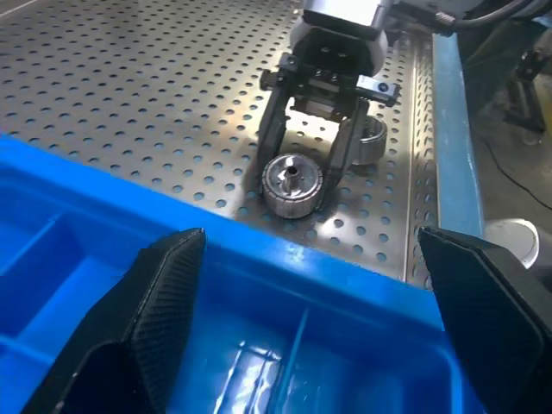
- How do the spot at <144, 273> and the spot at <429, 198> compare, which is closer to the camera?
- The spot at <144, 273>
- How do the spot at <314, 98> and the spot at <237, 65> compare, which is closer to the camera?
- The spot at <314, 98>
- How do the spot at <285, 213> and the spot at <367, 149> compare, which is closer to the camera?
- The spot at <285, 213>
